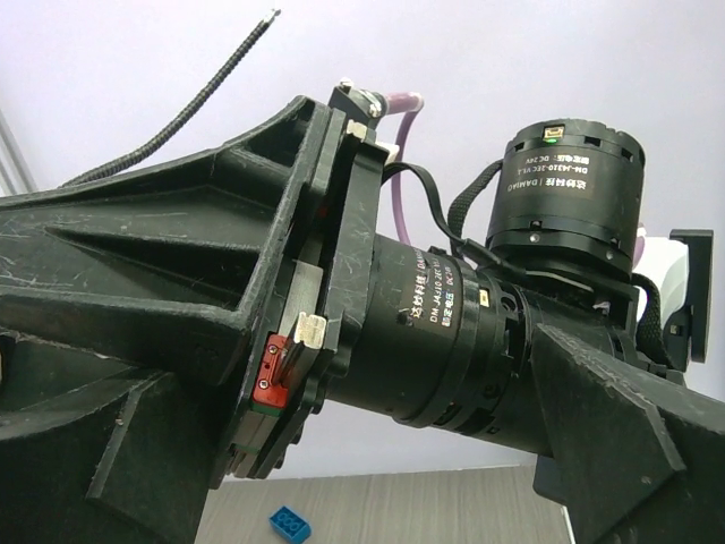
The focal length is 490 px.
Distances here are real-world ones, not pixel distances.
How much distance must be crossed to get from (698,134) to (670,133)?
0.107 feet

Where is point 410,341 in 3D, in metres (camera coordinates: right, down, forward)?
(0.013, 0.018, 0.127)

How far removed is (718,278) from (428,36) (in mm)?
506

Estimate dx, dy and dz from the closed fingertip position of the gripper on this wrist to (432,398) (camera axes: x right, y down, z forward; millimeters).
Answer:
(12, 16, -15)

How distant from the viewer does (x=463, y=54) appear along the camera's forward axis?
0.586 meters

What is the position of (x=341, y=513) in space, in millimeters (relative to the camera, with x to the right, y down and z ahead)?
(-31, 373, 753)

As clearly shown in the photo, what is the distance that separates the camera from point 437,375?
13.1 centimetres

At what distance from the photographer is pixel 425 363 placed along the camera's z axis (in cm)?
13.0

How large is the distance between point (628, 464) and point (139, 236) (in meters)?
0.108

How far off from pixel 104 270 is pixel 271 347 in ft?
0.125

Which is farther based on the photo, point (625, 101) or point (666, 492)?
point (625, 101)

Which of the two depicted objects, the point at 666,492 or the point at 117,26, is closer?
the point at 666,492

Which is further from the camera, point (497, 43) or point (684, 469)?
point (497, 43)

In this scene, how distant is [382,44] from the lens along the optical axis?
1.962ft

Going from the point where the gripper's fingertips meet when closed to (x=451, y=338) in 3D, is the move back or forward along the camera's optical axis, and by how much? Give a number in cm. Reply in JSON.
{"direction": "back", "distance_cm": 1.8}

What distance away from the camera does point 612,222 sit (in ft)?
0.510

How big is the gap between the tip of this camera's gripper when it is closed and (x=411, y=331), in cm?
2.3

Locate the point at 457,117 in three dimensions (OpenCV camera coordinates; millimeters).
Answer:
(121, -196, 614)

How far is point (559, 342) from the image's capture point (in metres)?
0.123

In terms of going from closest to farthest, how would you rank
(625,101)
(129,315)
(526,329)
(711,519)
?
(711,519), (129,315), (526,329), (625,101)

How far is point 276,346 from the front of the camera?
101 millimetres

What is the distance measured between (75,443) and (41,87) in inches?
28.35

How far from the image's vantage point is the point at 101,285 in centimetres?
10.0

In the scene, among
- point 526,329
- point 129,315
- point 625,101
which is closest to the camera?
point 129,315

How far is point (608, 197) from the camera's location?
0.515ft

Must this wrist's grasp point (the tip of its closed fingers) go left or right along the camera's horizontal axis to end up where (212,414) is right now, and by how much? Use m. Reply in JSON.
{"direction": "left", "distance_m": 0.044}

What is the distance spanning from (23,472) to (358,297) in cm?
6.3
